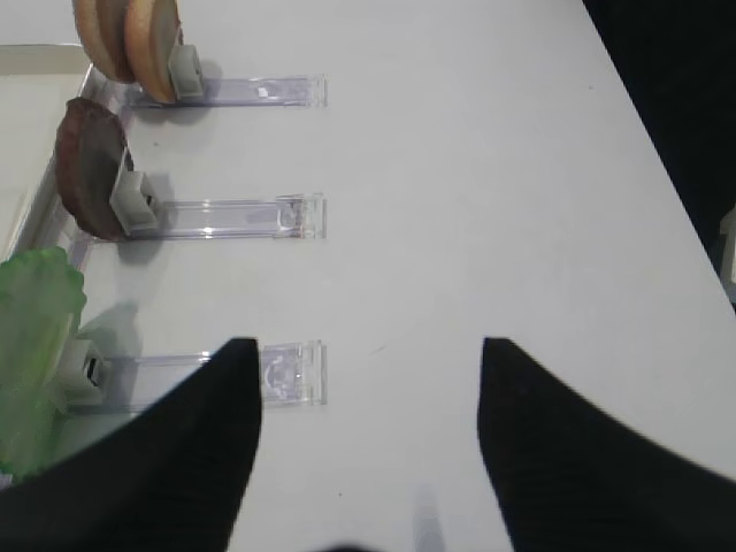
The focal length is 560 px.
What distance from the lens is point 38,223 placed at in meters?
0.364

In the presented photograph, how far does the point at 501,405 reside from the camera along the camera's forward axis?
0.345 ft

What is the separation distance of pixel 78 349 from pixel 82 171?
95mm

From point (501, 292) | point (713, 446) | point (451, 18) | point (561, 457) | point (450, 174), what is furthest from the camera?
point (451, 18)

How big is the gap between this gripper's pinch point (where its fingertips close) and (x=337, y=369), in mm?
202

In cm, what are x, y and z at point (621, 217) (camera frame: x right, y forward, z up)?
(18.2, 41.0, 3.0)

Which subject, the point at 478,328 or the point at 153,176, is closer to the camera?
the point at 478,328

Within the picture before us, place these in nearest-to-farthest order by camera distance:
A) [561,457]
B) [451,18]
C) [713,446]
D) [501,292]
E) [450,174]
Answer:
[561,457] → [713,446] → [501,292] → [450,174] → [451,18]

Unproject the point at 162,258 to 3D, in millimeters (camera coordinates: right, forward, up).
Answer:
(-135, 363, 0)

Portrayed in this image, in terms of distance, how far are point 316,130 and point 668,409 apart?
31.1 cm

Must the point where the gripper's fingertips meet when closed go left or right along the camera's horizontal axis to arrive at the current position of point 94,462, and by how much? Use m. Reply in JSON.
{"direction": "left", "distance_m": 0.034}

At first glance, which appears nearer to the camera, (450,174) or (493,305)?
(493,305)

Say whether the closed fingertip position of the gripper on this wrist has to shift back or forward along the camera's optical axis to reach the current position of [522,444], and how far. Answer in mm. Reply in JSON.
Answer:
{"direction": "back", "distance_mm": 27}

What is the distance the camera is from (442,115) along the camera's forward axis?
47.0cm

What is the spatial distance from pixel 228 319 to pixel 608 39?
23.34 inches

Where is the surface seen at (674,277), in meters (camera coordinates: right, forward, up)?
(0.203, 0.378, -0.013)

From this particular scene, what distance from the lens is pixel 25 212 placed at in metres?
0.362

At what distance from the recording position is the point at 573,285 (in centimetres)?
36.9

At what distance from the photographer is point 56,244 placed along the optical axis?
36.5cm

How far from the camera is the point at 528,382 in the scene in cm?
9.7

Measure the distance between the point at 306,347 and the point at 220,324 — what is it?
55mm

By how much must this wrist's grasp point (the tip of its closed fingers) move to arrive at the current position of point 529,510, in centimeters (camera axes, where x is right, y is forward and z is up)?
(2.6, -3.0, -1.6)

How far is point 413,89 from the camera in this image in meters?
0.490

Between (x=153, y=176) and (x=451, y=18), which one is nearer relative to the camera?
(x=153, y=176)

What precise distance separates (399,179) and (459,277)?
0.318ft

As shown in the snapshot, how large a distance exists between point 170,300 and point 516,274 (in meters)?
0.221

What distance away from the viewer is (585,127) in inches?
18.48
